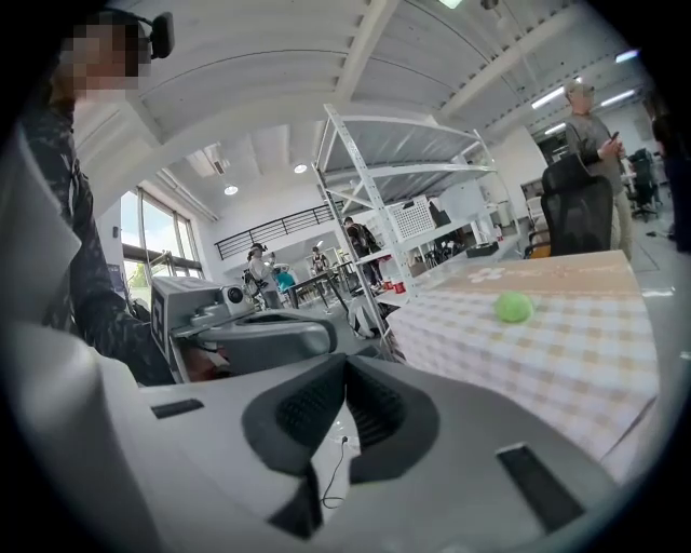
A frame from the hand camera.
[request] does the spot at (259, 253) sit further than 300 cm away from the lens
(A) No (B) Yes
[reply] A
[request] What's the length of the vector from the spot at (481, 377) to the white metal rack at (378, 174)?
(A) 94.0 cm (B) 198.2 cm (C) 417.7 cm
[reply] A
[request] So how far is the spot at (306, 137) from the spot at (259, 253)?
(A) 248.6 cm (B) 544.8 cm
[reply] B
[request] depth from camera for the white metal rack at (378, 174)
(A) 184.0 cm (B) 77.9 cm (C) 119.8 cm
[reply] B
